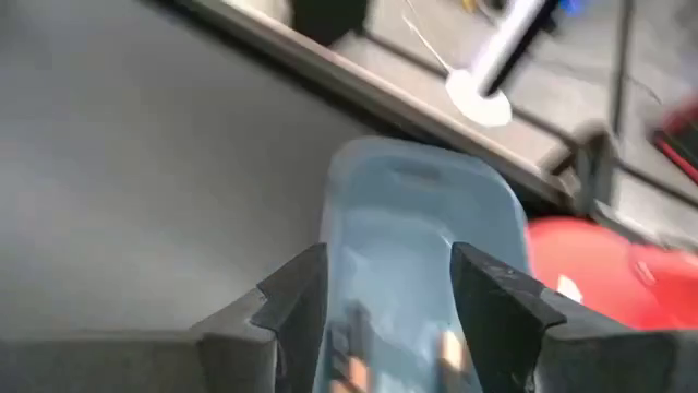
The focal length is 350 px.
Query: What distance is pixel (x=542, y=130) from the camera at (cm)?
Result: approx. 168.1 centimeters
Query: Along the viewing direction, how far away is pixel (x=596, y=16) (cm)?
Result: approx. 247.4 centimeters
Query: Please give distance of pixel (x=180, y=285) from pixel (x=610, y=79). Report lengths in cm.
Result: approx. 258.3 centimeters
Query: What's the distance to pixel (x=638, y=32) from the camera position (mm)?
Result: approx. 2487 millimeters
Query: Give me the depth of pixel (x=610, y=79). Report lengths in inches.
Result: approx. 81.6 inches
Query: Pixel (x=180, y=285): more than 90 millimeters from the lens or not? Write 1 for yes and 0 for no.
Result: 1
